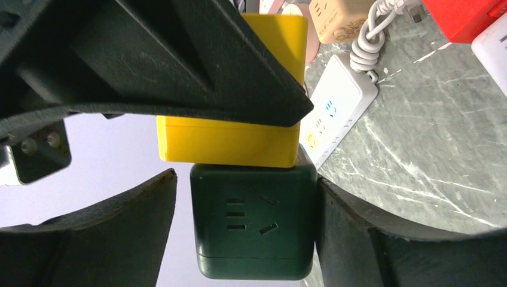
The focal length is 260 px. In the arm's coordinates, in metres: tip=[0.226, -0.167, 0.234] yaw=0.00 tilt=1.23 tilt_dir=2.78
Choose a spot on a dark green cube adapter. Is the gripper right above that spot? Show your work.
Dark green cube adapter: pixel (254, 202)
Going straight down, the gripper lands at: (495, 118)
Gap right in the picture ≈ 0.036 m, ignoring height (the point only appears left of the landing spot because of the viewpoint)
Gap up in the picture ≈ 0.013 m, ignoring height (the point only appears below the landing spot because of the viewpoint)
Picture right, in the arm's axes = (cos(yaw), sin(yaw)) = (cos(0.00), sin(0.00)) = (1.000, 0.000)
Picture up, in the arm's axes = (-sin(yaw), cos(yaw)) = (0.000, 1.000)
Move = gap right × picture right + gap up × picture up = 0.036 × (1.000, 0.000) + 0.013 × (0.000, 1.000) = (0.036, 0.013) m
Target = tip + move = (0.226, -0.167) + (0.036, 0.013) = (0.262, -0.154) m
Length of the move = √(0.036² + 0.013²) = 0.038 m
Lined up (within 0.02 m)? 0.038 ≥ 0.02, so no
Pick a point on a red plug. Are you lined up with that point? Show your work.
Red plug: pixel (463, 17)
Going straight down, the gripper lands at: (495, 118)
Gap right in the picture ≈ -0.015 m
Gap up in the picture ≈ 0.077 m
Picture right, in the arm's axes = (cos(yaw), sin(yaw)) = (cos(0.00), sin(0.00)) = (1.000, 0.000)
Picture up, in the arm's axes = (-sin(yaw), cos(yaw)) = (0.000, 1.000)
Move = gap right × picture right + gap up × picture up = -0.015 × (1.000, 0.000) + 0.077 × (0.000, 1.000) = (-0.015, 0.077) m
Target = tip + move = (0.226, -0.167) + (-0.015, 0.077) = (0.211, -0.090) m
Length of the move = √((-0.015)² + 0.077²) = 0.078 m
Lined up (within 0.02 m)? 0.078 ≥ 0.02, so no
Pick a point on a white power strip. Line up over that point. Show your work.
White power strip: pixel (345, 92)
Going straight down, the gripper lands at: (495, 118)
Gap right in the picture ≈ -0.150 m
Gap up in the picture ≈ -0.025 m, ignoring height (the point only appears above the landing spot because of the viewpoint)
Picture right, in the arm's axes = (cos(yaw), sin(yaw)) = (cos(0.00), sin(0.00)) = (1.000, 0.000)
Picture up, in the arm's axes = (-sin(yaw), cos(yaw)) = (0.000, 1.000)
Move = gap right × picture right + gap up × picture up = -0.150 × (1.000, 0.000) + (-0.025) × (0.000, 1.000) = (-0.150, -0.025) m
Target = tip + move = (0.226, -0.167) + (-0.150, -0.025) = (0.076, -0.192) m
Length of the move = √((-0.150)² + (-0.025)²) = 0.152 m
Lined up to begin with (within 0.02 m)? 0.152 ≥ 0.02, so no
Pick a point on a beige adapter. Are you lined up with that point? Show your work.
Beige adapter: pixel (338, 15)
Going straight down, the gripper lands at: (495, 118)
Gap right in the picture ≈ -0.155 m
Gap up in the picture ≈ 0.067 m
Picture right, in the arm's axes = (cos(yaw), sin(yaw)) = (cos(0.00), sin(0.00)) = (1.000, 0.000)
Picture up, in the arm's axes = (-sin(yaw), cos(yaw)) = (0.000, 1.000)
Move = gap right × picture right + gap up × picture up = -0.155 × (1.000, 0.000) + 0.067 × (0.000, 1.000) = (-0.155, 0.067) m
Target = tip + move = (0.226, -0.167) + (-0.155, 0.067) = (0.071, -0.100) m
Length of the move = √((-0.155)² + 0.067²) = 0.169 m
Lined up (within 0.02 m)? 0.169 ≥ 0.02, so no
